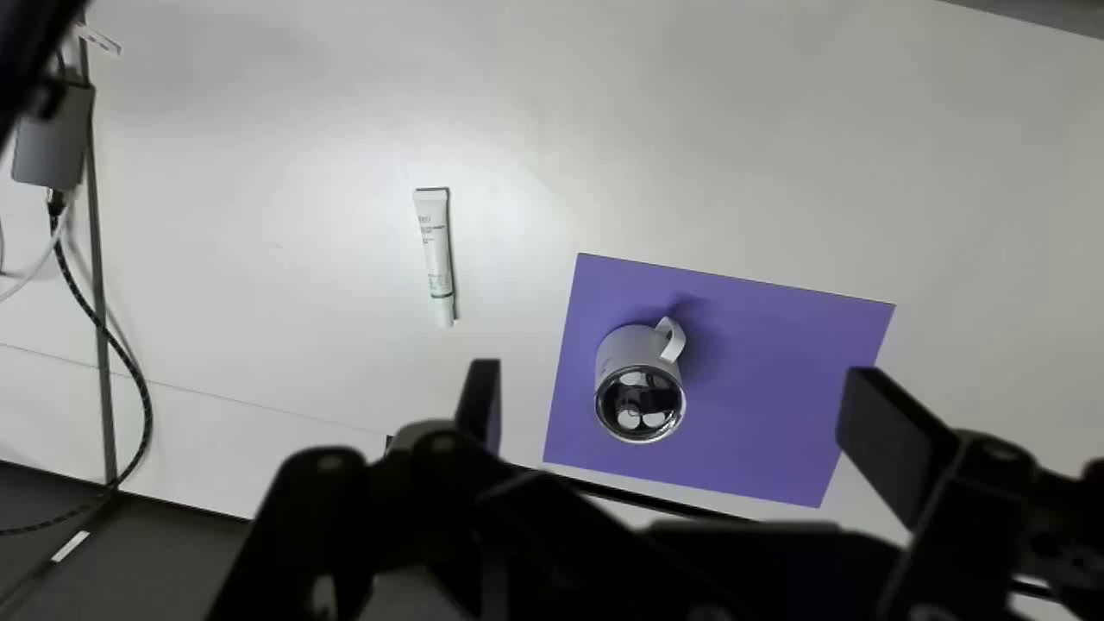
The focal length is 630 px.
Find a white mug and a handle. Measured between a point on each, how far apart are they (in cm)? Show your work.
White mug: at (638, 378), depth ~ 59.4 cm
Handle: at (668, 326), depth ~ 62.2 cm
Offset in the image plane ~ 5.8 cm
Depth offset = 62.2 - 59.4 = 2.8 cm
Distance = sqrt(offset in the image plane**2 + depth offset**2) = sqrt(5.8**2 + 2.8**2) = 6.4 cm
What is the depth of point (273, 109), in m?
0.609
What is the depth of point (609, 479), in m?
0.748
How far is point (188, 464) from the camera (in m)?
0.787
